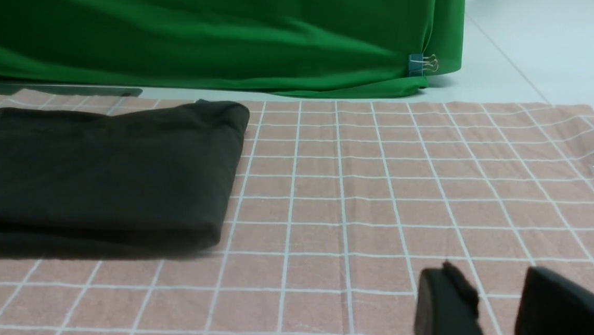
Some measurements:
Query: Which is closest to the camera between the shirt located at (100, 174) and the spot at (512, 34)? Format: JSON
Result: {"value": "shirt located at (100, 174)"}
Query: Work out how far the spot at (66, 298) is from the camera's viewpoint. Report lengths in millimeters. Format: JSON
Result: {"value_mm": 341}
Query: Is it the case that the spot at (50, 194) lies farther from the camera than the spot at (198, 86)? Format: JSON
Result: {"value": false}
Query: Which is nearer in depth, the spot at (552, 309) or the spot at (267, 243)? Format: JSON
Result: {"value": "spot at (552, 309)"}
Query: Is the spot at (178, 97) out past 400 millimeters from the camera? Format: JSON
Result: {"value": true}
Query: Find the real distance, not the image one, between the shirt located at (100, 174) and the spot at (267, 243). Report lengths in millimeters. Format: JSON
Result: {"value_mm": 159}
